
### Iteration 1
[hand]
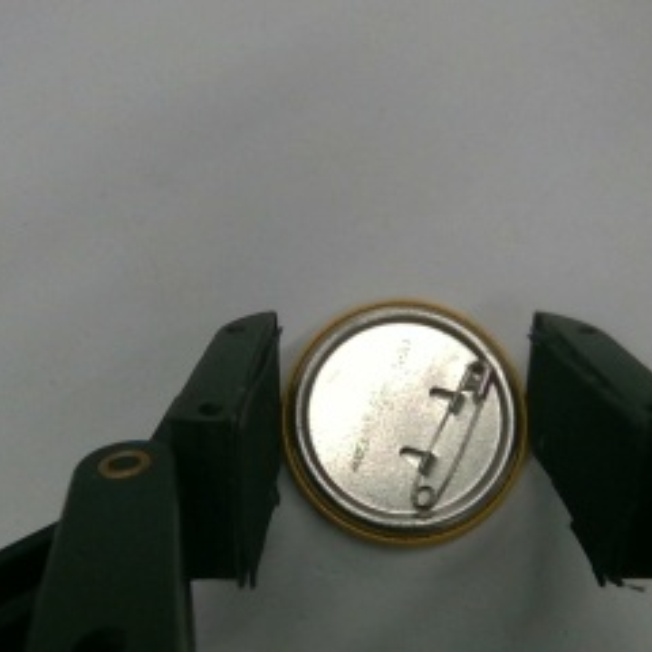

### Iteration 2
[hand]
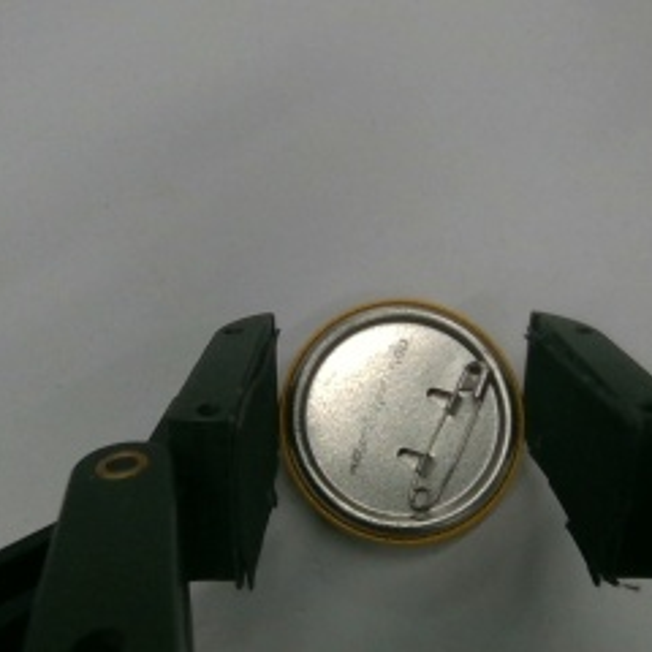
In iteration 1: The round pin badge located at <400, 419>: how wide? Roughly 0.04 m
